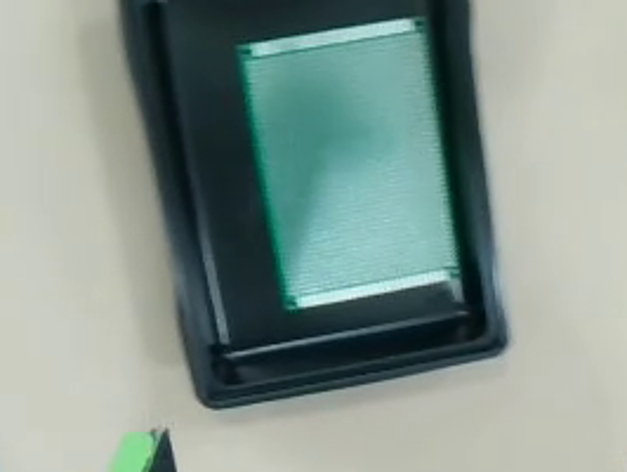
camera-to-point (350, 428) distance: 40.2 cm.
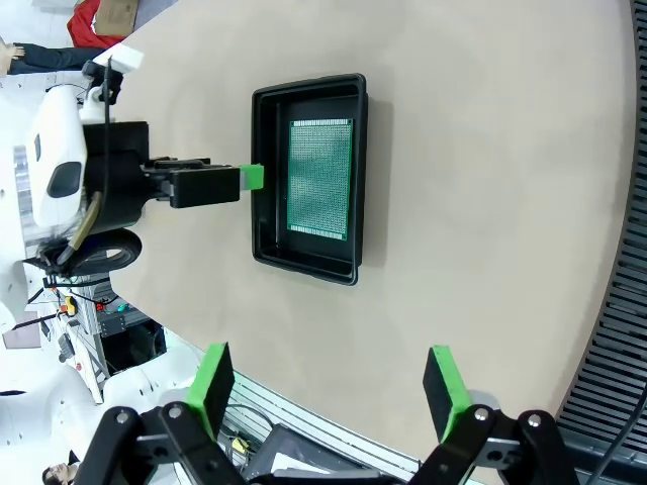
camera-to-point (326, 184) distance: 36.3 cm.
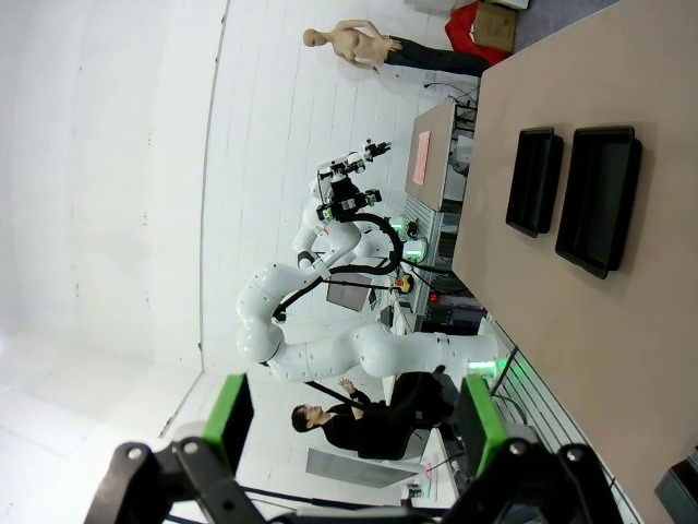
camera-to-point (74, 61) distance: 285.7 cm.
